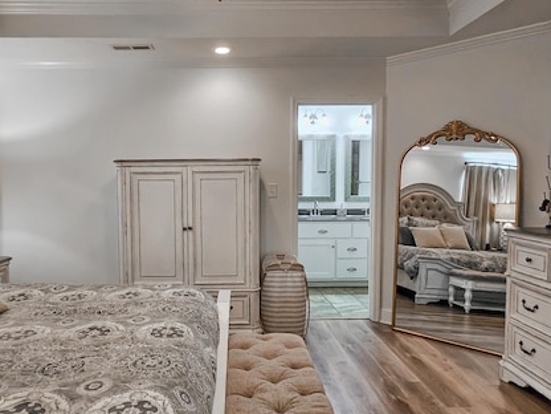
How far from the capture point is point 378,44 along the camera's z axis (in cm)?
346

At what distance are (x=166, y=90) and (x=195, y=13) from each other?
0.89 metres

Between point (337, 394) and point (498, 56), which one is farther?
point (498, 56)

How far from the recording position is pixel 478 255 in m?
3.49

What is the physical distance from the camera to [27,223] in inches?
146

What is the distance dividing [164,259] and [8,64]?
229cm

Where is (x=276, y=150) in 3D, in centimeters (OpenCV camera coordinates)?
(-1, -53, 393)

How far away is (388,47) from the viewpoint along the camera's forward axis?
3547 mm

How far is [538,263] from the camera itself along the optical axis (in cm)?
263

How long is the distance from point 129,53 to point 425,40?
2.41 m

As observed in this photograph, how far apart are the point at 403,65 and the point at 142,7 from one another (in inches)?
90.1

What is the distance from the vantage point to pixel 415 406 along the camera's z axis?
2.54m

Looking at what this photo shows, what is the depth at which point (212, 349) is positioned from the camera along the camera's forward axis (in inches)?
66.0

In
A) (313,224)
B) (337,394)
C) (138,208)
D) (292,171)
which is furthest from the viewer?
(313,224)

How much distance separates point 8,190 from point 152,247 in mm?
1576

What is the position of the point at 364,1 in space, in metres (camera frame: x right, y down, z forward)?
(0.64, -1.51, 3.18)

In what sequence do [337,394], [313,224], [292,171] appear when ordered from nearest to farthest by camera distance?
[337,394], [292,171], [313,224]

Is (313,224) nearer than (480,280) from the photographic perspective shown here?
No

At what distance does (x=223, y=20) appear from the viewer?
3112 mm

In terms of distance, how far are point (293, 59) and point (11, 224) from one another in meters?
3.02

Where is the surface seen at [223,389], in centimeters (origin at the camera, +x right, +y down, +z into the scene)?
(-19, 66, 151)

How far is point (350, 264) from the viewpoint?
5.58 meters

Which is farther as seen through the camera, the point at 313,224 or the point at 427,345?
the point at 313,224
